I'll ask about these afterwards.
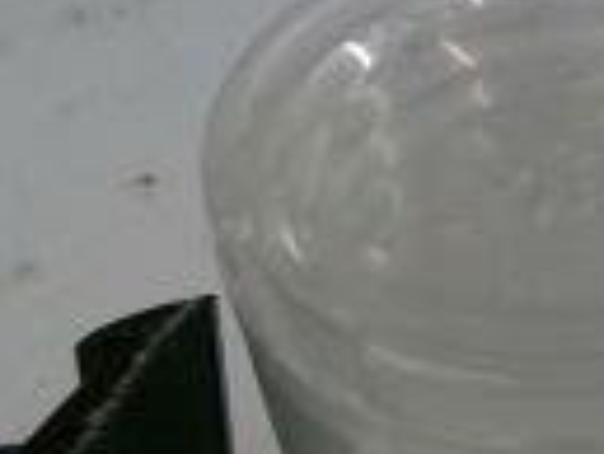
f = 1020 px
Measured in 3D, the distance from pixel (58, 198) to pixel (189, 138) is 0.05 m.
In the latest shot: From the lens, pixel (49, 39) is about 0.45 m away.
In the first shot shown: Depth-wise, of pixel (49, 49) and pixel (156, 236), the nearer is pixel (156, 236).
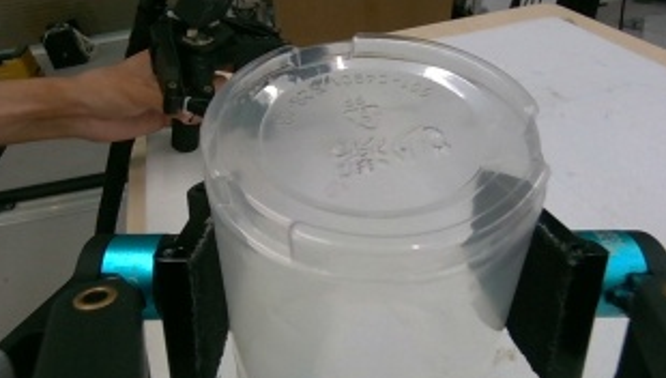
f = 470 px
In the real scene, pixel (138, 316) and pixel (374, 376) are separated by 0.04 m, point to point.
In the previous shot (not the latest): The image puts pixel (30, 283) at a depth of 0.35 m.
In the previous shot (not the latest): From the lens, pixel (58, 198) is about 0.37 m away.
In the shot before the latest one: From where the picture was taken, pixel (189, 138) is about 0.38 m away.
